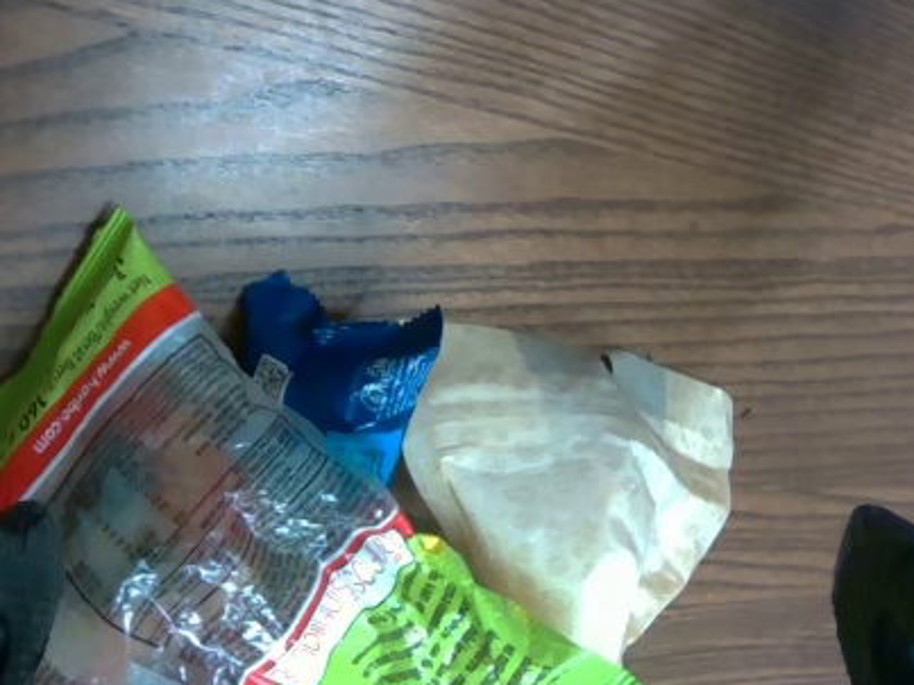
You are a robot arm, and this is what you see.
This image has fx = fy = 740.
[request] Should the TCP slide left or right to align with the small blue packet?
(A) left
(B) right
[reply] (A) left
[request] how far is the small blue packet in front of gripper along the direction its pointing
(A) 8 cm
(B) 4 cm
[reply] (A) 8 cm
